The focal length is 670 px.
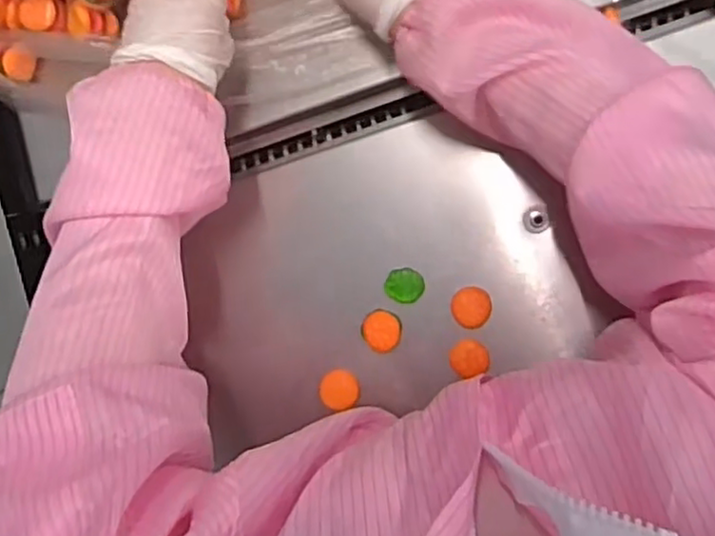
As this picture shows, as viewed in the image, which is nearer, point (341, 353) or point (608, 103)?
point (608, 103)

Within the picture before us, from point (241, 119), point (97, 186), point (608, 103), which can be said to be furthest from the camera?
point (241, 119)

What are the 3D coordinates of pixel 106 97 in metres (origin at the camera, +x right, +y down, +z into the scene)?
(-0.146, -0.100, 0.394)

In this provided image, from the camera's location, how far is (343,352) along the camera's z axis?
0.52 m

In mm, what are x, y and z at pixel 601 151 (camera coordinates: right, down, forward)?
(132, -63, 352)

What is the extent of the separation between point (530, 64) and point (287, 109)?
0.19 m

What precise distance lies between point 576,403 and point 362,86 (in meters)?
0.29

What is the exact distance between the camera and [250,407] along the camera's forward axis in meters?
0.53

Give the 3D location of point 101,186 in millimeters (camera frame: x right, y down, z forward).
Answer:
(-147, -48, 394)

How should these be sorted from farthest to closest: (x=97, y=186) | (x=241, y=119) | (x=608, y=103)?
(x=241, y=119) > (x=97, y=186) > (x=608, y=103)

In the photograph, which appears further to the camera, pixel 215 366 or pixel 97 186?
pixel 215 366

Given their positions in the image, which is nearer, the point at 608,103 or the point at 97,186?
the point at 608,103

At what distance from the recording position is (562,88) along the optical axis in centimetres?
36.8

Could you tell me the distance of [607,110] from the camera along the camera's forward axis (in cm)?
35.7

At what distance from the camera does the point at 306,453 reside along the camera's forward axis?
0.37m

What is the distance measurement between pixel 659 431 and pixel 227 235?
346 millimetres

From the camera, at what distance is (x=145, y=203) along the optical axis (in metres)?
0.40

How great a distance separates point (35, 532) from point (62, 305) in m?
0.12

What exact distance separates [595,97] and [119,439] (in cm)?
30.7

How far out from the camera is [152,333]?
1.362 ft

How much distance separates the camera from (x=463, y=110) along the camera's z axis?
0.41 metres

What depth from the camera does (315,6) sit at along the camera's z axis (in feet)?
1.63

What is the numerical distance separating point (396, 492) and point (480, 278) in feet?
0.69
